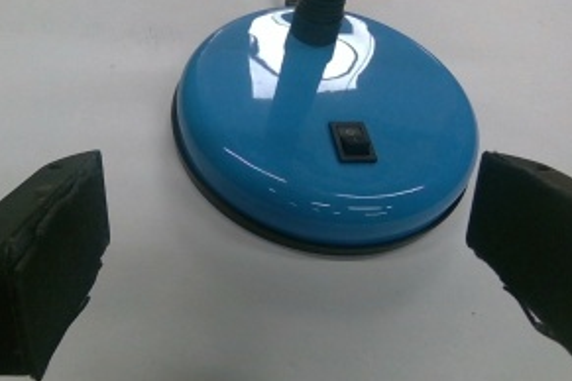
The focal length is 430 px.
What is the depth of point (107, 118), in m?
0.203
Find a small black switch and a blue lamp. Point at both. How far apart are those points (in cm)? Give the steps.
Small black switch: pixel (352, 140), depth: about 17.3 cm
Blue lamp: pixel (323, 116), depth: about 18.3 cm
Difference in the image plane: about 1.5 cm
Depth difference = 18.3 - 17.3 = 1.0 cm
Straight-line distance = sqrt(difference in the image plane^2 + depth difference^2) = sqrt(1.5^2 + 1.0^2) = 1.8 cm
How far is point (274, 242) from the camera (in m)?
0.171
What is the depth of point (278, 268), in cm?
16.4
